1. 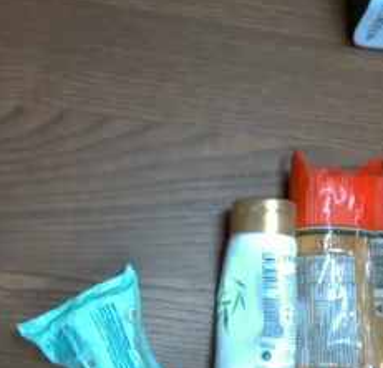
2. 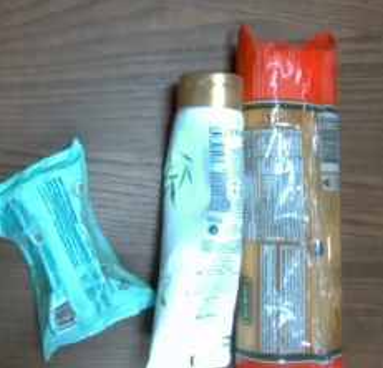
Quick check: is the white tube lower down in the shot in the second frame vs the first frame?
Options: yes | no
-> no
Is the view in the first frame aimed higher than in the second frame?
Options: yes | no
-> yes
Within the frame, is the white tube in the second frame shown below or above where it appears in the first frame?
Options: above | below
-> above
